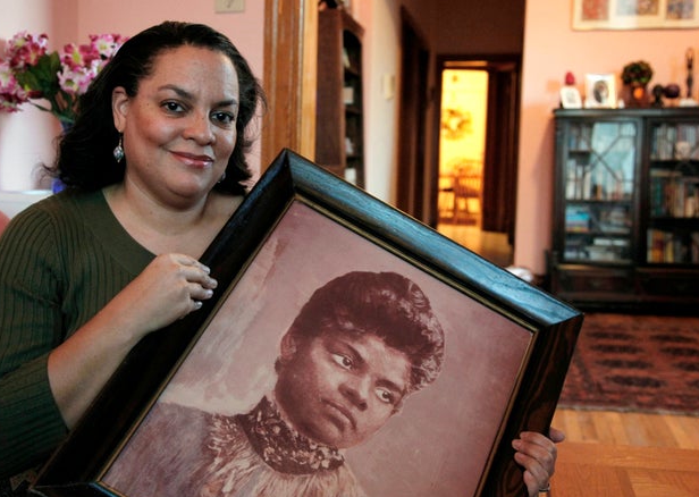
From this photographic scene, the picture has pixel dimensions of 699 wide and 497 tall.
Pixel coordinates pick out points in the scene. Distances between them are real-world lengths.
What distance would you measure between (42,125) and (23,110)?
0.18 m

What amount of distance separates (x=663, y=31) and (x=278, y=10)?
4010 millimetres

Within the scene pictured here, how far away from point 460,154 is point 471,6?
5.31m

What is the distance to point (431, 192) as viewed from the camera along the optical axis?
936 cm

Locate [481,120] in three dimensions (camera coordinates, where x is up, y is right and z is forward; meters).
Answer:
(2.30, 2.38, 14.03)

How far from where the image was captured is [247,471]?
87 centimetres

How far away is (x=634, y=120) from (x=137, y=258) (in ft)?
17.5

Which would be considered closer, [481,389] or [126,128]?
[481,389]

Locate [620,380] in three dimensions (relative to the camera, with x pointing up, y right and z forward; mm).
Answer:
(-667, 1366, 3928)

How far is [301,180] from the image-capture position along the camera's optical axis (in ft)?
3.35

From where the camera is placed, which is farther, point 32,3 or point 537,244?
point 537,244

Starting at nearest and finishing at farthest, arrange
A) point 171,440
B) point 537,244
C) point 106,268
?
point 171,440
point 106,268
point 537,244

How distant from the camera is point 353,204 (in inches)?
40.2

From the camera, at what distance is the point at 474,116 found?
14.0m

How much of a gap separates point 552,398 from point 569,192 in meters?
5.23

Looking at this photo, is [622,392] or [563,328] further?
[622,392]

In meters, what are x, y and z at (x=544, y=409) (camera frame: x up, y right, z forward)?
(-0.20, 0.24, 0.95)

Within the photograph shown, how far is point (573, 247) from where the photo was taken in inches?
234

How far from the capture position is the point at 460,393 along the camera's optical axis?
3.11ft

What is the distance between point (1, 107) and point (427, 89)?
6.77 m

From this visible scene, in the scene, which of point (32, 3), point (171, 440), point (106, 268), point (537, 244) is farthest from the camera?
point (537, 244)

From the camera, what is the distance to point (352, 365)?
951 millimetres

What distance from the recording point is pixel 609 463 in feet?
5.24
